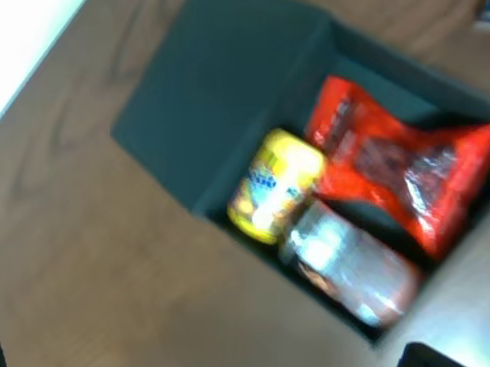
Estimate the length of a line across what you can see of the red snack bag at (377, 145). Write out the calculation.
Actual span ≈ 15.2 cm
Edges: (314, 114), (474, 194)
Span in pixels = √((474 − 314)² + (194 − 114)²) = 179 px
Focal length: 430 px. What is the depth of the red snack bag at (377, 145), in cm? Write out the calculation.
Depth = focal length × actual span / span in pixels = 430 × 15.2 / 179 = 36.5 cm
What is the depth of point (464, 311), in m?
0.369
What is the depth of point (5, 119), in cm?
57.1
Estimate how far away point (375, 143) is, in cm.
34.9
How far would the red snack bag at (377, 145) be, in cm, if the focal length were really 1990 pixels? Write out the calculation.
Depth = focal length × actual span / span in pixels = 1990 × 15.2 / 179 = 169.0 cm
